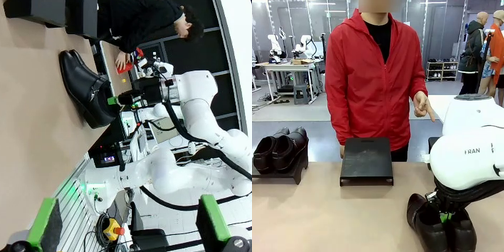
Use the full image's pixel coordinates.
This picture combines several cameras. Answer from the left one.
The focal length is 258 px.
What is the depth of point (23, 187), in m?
0.44
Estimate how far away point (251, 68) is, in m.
4.06
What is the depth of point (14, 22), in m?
0.51
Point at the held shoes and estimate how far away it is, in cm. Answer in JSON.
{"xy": [83, 85], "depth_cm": 75.5}
